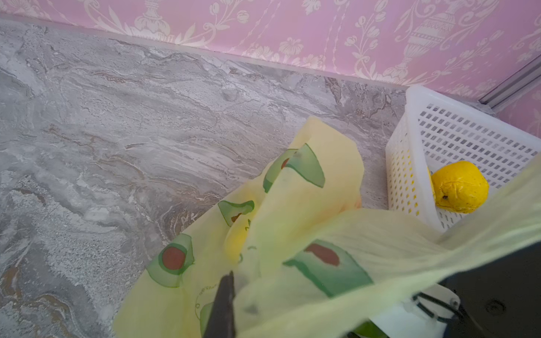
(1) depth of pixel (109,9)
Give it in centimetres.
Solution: It's about 38.5 centimetres away.
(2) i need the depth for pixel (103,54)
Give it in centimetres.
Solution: Around 36.4 centimetres.
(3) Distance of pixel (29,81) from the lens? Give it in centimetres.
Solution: It's about 29.7 centimetres away.
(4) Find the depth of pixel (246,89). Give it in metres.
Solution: The depth is 0.442 metres.
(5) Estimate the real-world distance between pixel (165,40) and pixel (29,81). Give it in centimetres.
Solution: 23.5 centimetres
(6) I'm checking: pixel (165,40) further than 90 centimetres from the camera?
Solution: nope
